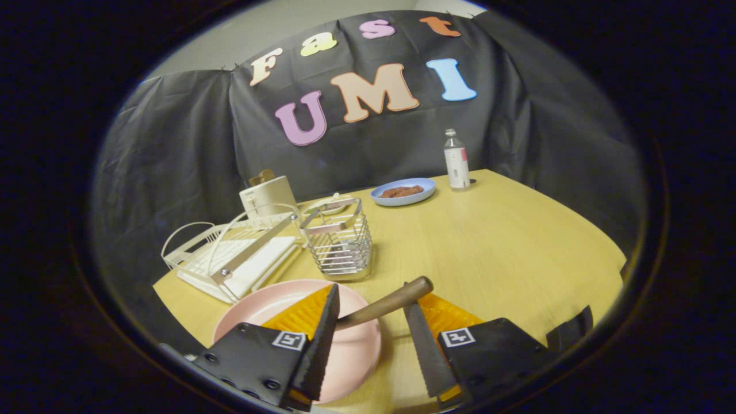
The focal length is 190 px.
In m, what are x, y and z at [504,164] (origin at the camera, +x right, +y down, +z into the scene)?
(0.582, -0.254, 0.655)

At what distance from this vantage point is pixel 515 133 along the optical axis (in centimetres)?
57.1

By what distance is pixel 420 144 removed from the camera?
0.758 meters

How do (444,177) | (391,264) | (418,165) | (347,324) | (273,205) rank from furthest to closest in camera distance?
(418,165) > (444,177) > (273,205) > (391,264) > (347,324)

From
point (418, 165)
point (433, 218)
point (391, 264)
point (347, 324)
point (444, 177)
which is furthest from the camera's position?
point (418, 165)

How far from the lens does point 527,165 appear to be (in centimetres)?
60.4

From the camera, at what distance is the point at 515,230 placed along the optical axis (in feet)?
0.827

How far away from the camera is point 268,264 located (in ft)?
0.995

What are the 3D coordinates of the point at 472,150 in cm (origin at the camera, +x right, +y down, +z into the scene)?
(42.4, -31.5, 68.0)

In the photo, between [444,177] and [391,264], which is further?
[444,177]

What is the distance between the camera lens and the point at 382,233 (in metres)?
0.365

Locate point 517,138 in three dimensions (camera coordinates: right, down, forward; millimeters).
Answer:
(635, -383, 575)

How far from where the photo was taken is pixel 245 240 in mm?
466

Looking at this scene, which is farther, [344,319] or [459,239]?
[459,239]

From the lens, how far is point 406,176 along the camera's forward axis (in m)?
0.839

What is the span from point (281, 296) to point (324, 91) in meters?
0.965

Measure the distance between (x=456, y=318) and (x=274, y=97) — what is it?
47.56 inches

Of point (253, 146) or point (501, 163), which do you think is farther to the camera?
point (253, 146)

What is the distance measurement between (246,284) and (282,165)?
0.843 m

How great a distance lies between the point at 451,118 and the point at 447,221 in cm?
60.7

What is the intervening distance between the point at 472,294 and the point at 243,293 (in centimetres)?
32.9

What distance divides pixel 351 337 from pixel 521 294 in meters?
0.190

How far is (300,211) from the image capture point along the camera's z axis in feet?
2.219
